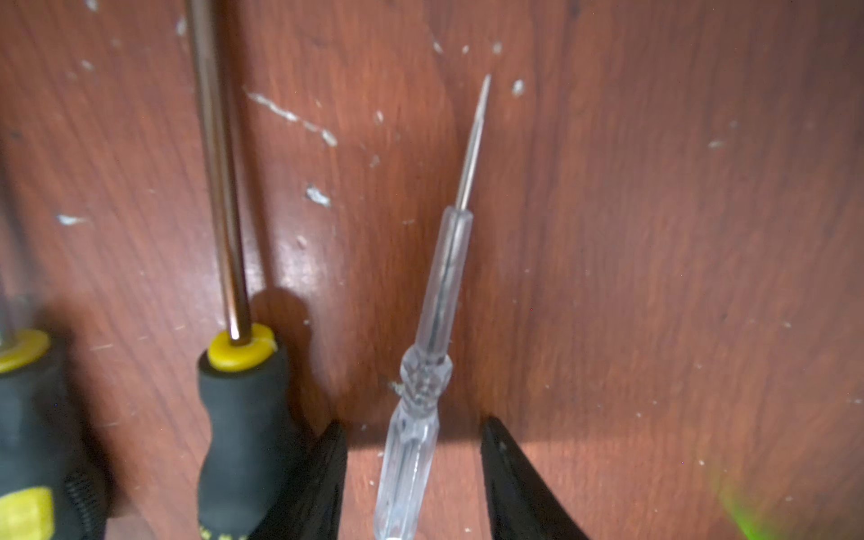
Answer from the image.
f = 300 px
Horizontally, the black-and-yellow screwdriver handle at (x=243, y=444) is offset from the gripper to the left.
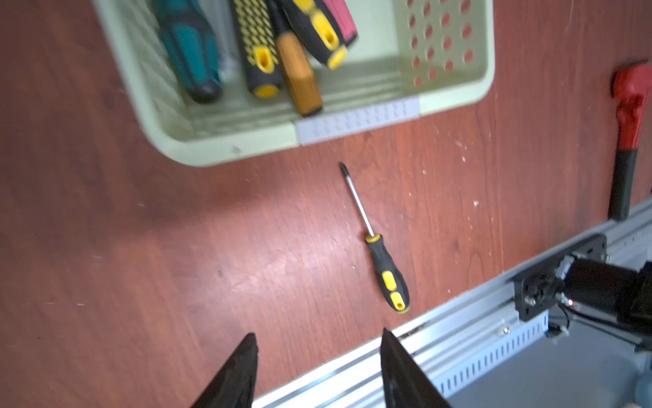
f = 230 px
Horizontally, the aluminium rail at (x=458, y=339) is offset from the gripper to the right.
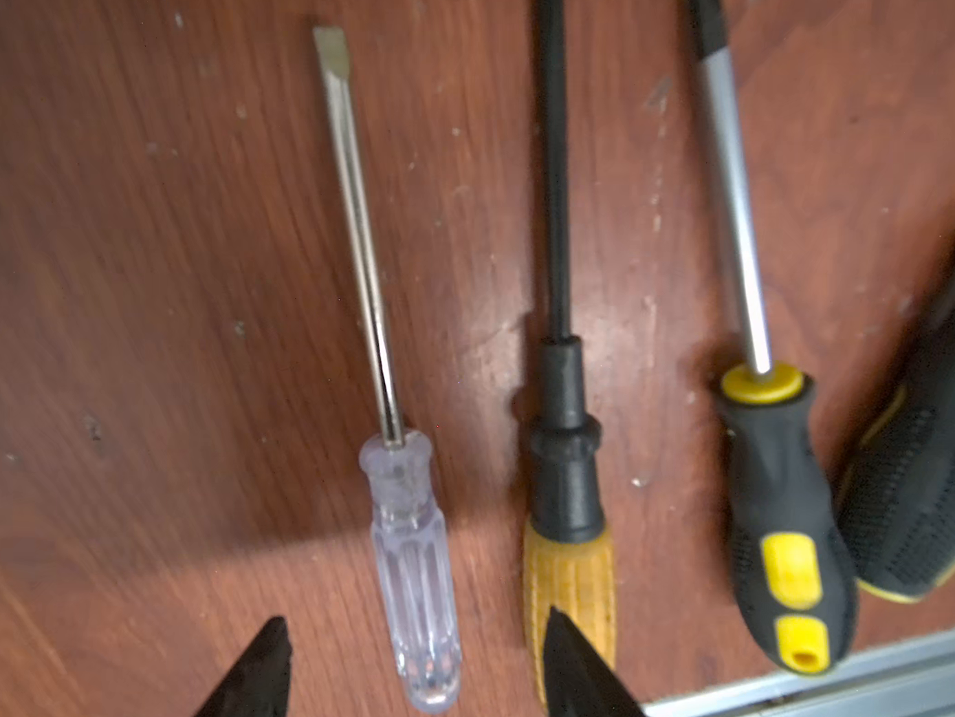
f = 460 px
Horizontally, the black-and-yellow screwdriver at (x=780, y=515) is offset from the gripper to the right.
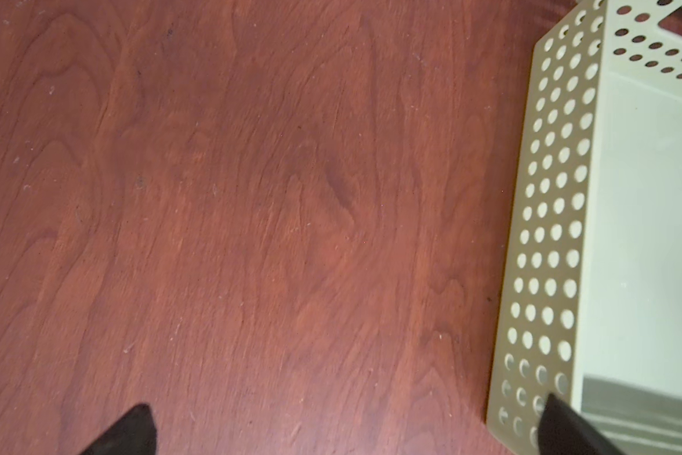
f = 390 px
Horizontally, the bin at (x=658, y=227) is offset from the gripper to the right.
